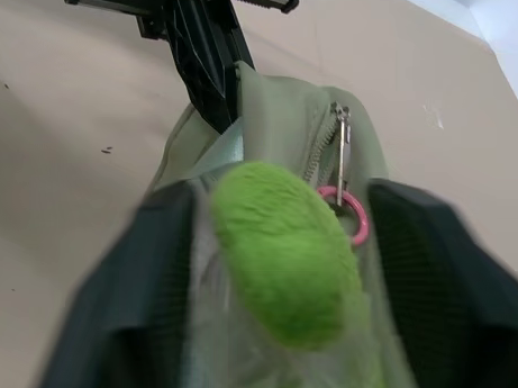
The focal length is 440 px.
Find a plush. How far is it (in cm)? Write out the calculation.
Pixel: (284, 251)
Endpoints: (236, 166), (333, 340)
Apparent size = sqrt((333 - 236)**2 + (340 - 166)**2) = 199 px
Actual size ~ 4.0 cm
Depth = focal length * actual size / apparent size = 440 * 4.0 / 199 = 8.8 cm
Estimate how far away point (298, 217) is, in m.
0.089
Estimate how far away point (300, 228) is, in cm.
8.7
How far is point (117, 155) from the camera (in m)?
0.302
